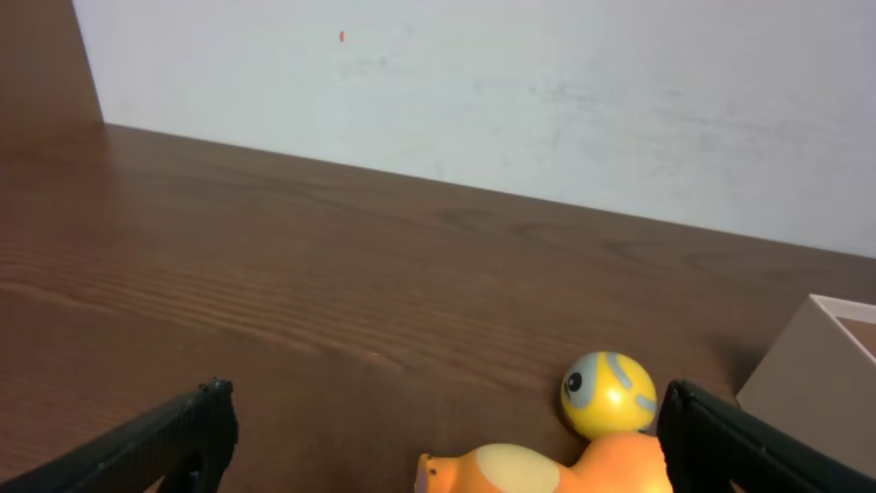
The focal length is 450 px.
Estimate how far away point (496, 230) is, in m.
0.521
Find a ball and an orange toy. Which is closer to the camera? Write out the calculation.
Ball: at (607, 390), depth: about 26.4 cm
Orange toy: at (622, 466), depth: about 21.3 cm
Compare the depths: 21.3 < 26.4
Closer to the camera: orange toy
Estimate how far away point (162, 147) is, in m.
0.609
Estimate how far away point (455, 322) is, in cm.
37.7
